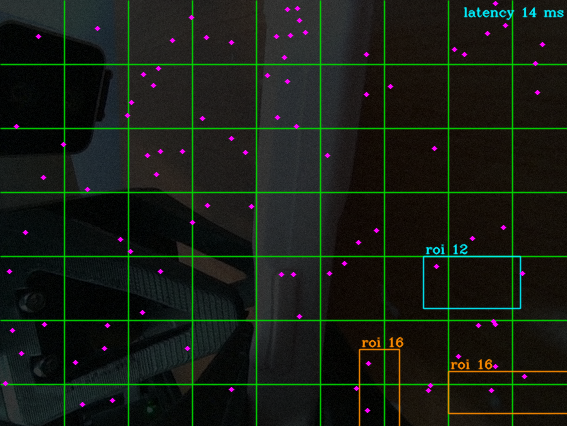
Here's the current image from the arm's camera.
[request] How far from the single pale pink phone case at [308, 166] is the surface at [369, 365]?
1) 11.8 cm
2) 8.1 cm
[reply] 2) 8.1 cm
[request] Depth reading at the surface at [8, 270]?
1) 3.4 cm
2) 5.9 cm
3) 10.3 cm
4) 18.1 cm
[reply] 3) 10.3 cm
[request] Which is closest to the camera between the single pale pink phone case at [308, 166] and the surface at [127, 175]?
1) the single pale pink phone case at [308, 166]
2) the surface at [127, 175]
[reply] 1) the single pale pink phone case at [308, 166]
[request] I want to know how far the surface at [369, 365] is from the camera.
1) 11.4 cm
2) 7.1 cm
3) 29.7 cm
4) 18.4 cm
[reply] 1) 11.4 cm
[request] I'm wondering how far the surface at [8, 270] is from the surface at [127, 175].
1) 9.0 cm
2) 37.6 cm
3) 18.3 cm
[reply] 2) 37.6 cm
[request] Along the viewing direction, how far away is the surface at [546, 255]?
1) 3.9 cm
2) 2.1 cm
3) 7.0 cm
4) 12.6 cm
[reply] 3) 7.0 cm
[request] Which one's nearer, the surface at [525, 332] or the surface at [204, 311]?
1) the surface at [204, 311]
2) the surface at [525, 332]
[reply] 2) the surface at [525, 332]
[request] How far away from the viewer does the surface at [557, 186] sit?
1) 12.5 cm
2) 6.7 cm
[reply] 2) 6.7 cm
